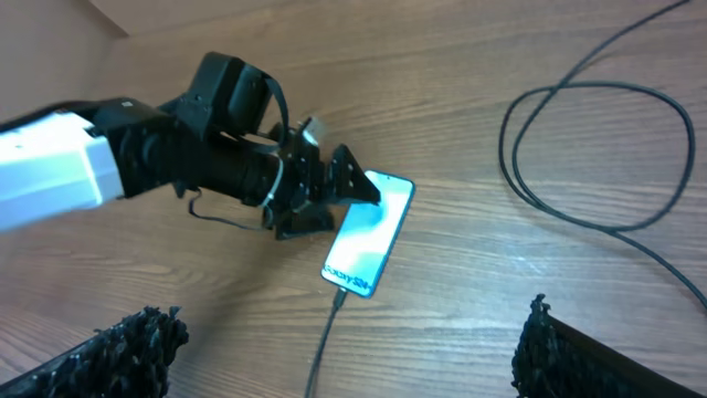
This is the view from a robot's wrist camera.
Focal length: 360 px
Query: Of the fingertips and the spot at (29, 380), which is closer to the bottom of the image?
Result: the spot at (29, 380)
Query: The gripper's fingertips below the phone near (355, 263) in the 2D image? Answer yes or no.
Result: yes
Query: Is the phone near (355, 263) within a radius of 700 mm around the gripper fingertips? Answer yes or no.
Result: yes
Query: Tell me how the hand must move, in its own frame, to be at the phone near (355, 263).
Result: right by 4 mm, down by 195 mm, forward by 309 mm
